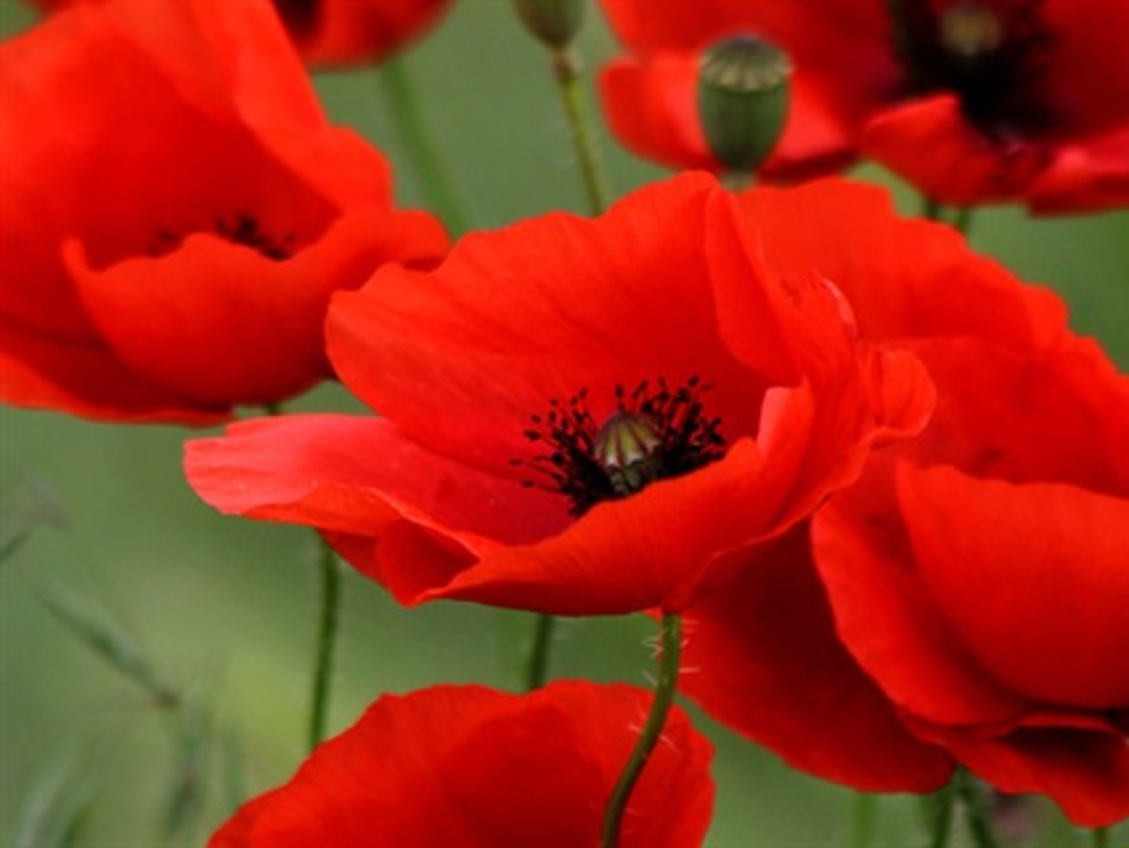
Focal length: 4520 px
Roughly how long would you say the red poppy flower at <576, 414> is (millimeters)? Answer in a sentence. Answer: At its longest, the red poppy flower at <576, 414> measures roughly 72 millimetres.
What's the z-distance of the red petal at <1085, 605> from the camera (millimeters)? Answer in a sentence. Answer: The depth of the red petal at <1085, 605> is 450 millimetres.
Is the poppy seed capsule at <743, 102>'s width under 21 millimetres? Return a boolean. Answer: true
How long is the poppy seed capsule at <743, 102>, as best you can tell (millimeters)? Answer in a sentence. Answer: The maximum extent of the poppy seed capsule at <743, 102> is roughly 15 millimetres.
